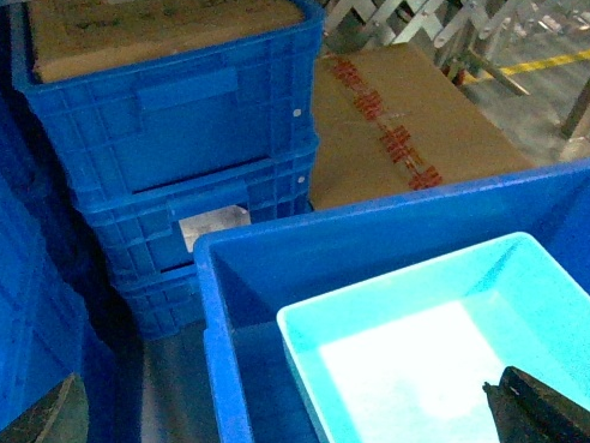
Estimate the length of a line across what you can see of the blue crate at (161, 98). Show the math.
Actual size ≈ 30.3 cm
Edge pixels: (33, 109), (310, 86)
Size in the image = √((310 − 33)² + (109 − 86)²) = 278 px
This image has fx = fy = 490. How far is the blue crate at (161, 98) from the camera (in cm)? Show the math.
Distance from the camera = focal length × actual size / size in the image = 490 × 30.3 / 278 = 53.4 cm
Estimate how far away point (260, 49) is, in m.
0.508
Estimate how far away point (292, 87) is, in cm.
55.5
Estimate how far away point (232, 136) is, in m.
0.574
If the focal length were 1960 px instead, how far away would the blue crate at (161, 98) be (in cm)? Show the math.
Distance from the camera = focal length × actual size / size in the image = 1960 × 30.3 / 278 = 213.6 cm
